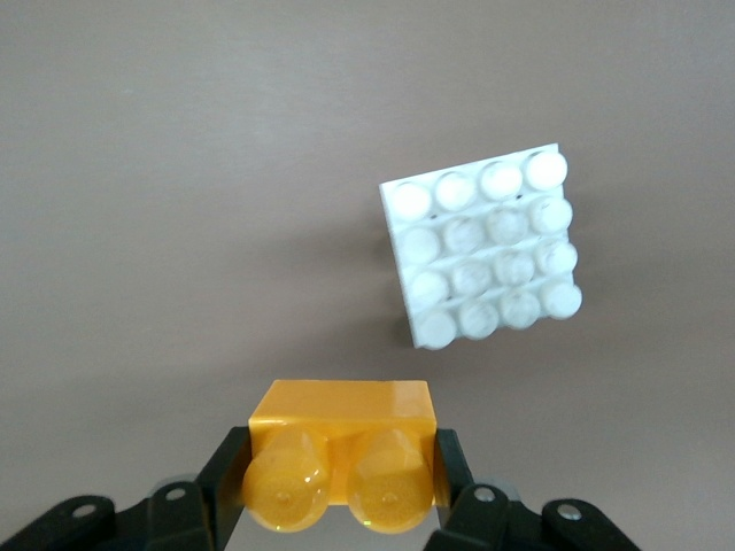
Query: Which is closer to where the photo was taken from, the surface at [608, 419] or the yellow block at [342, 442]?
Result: yellow block at [342, 442]
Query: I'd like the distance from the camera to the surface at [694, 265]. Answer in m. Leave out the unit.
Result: 0.350
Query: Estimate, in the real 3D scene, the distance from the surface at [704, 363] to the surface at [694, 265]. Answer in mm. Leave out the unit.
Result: 90
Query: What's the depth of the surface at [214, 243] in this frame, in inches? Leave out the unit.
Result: 12.7
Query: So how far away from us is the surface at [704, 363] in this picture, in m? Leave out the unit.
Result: 0.374
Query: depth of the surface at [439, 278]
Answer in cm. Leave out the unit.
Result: 32.4
